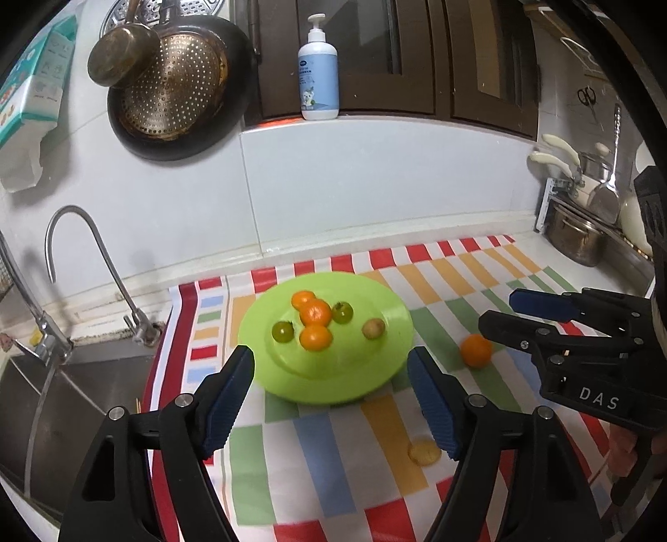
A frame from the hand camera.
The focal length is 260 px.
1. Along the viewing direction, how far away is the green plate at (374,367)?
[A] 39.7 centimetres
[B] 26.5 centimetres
[B] 26.5 centimetres
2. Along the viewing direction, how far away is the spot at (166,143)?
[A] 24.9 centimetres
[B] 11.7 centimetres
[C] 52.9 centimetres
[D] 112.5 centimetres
[A] 24.9 centimetres
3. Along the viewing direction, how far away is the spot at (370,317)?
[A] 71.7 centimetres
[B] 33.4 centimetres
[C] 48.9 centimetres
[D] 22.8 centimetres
[B] 33.4 centimetres
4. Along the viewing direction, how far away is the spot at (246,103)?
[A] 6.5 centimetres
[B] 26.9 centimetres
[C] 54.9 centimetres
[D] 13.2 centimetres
[B] 26.9 centimetres
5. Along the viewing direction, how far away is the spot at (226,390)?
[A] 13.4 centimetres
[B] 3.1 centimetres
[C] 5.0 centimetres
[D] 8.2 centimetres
[D] 8.2 centimetres
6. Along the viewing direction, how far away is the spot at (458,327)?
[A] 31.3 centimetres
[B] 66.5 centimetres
[A] 31.3 centimetres
